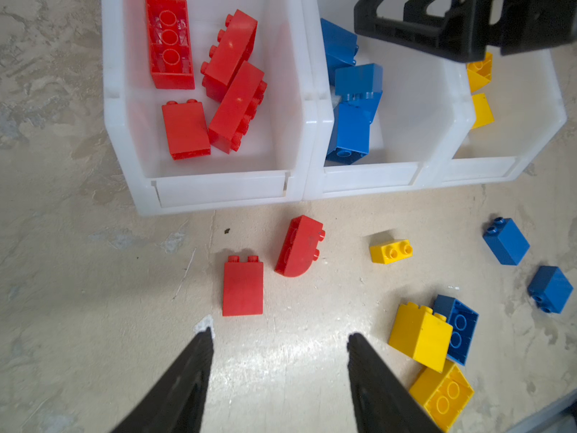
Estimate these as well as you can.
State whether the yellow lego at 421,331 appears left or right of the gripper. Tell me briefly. Right.
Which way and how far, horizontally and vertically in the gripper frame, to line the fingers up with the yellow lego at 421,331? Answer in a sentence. The alignment correction needed for the yellow lego at 421,331 in the end effector's frame is 12.0 cm to the right and 9.1 cm down.
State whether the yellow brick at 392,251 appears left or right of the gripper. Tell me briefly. Right.
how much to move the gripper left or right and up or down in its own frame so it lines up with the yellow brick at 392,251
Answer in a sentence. The in-plane displacement from the gripper axis to the yellow brick at 392,251 amounts to 10.3 cm to the right and 4.3 cm down.
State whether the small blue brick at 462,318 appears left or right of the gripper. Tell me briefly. Right.
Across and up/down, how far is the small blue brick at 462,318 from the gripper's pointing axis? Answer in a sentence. You'd move 17.3 cm to the right and 10.0 cm down.
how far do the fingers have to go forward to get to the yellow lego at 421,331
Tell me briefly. Roughly 7.8 cm ahead of the tips.
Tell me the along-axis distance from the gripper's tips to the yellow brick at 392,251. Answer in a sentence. That'd be 11.9 cm.
